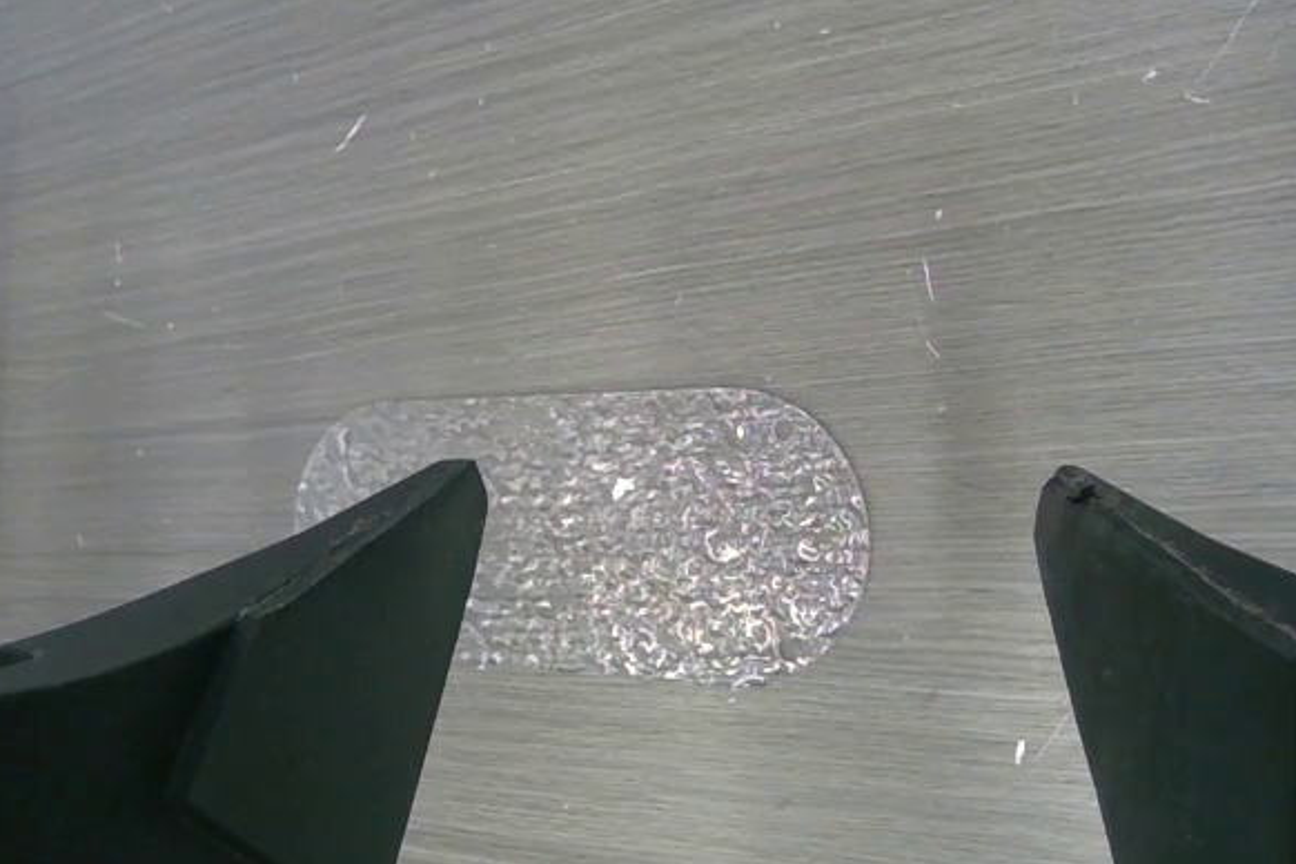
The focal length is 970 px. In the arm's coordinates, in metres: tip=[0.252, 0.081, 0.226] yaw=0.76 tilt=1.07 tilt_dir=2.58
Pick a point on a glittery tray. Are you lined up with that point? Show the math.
Glittery tray: at (673, 553)
Going straight down, the gripper lands at: (1004, 494)
Offset right in the picture ≈ -0.135 m
Offset up in the picture ≈ -0.023 m
Picture right, in the arm's axes = (cos(yaw), sin(yaw)) = (cos(0.76), sin(0.76)) = (0.725, 0.689)
Picture up, in the arm's axes = (-sin(yaw), cos(yaw)) = (-0.689, 0.725)
Move = offset right · picture right + offset up · picture up = -0.135 · (0.725, 0.689) + (-0.023) · (-0.689, 0.725) = (-0.082, -0.110) m
Goal = tip + move = (0.252, 0.081) + (-0.082, -0.110) = (0.170, -0.029) m
Distance to move = √((-0.082)² + (-0.110)²) = 0.137 m
Lined up (within 0.02 m)? 0.137 ≥ 0.02, so no
